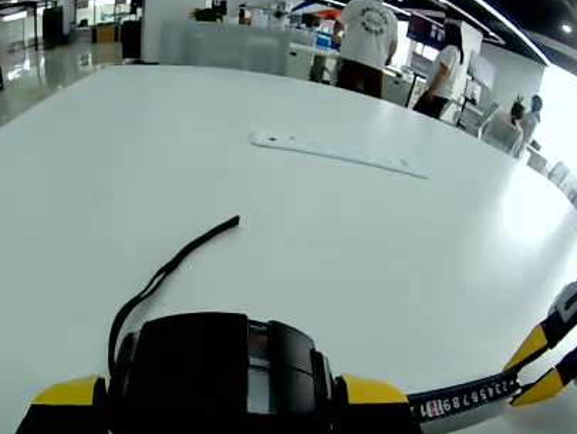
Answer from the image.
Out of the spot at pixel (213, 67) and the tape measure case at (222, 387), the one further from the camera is the spot at pixel (213, 67).
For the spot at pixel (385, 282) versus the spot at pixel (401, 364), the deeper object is the spot at pixel (385, 282).
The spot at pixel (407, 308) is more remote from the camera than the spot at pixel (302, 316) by 1.2 inches.
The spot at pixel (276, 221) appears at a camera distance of 10.8 inches.
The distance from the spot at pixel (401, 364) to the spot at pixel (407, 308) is 2.2 inches.
